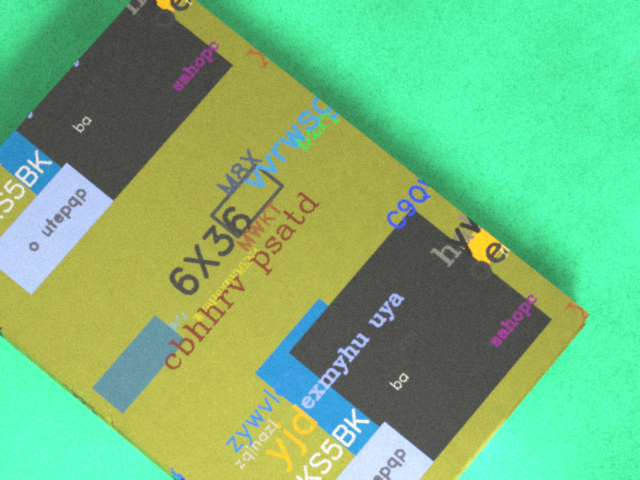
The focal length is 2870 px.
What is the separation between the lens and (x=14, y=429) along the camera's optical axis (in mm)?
1156

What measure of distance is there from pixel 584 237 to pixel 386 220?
8.3cm

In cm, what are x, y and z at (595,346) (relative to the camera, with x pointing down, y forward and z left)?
(4.3, 116.4, -11.2)

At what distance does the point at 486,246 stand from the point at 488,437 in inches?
3.02

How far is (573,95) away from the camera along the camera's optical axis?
119.1 centimetres

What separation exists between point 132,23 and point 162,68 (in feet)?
0.076

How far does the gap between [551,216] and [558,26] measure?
0.270 ft

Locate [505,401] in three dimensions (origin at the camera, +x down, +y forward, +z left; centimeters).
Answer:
(6.4, 114.1, -7.4)

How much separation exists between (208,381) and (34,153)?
0.119 m

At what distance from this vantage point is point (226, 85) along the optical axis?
1174 millimetres

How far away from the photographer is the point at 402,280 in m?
1.153

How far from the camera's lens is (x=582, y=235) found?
1.176 metres

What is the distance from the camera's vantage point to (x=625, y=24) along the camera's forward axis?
1199mm

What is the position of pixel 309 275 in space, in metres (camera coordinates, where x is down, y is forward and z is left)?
(0.014, 1.154, 0.004)

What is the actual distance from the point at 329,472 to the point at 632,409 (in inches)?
4.99

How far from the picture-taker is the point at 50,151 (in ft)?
3.829

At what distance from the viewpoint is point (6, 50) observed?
3.925 feet

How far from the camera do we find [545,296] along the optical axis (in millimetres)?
1151
